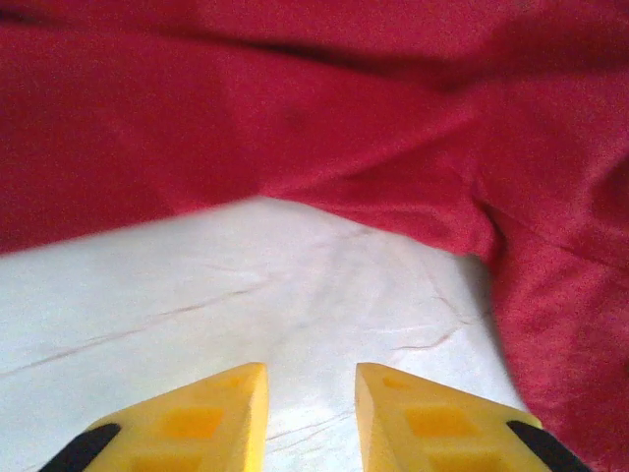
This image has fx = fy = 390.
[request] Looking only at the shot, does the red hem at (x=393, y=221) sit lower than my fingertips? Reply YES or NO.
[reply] NO.
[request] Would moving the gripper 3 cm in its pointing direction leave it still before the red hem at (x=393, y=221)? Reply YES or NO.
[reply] YES.
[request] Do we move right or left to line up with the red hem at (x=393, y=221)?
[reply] Right.
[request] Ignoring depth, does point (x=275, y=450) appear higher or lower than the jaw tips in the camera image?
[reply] Lower.
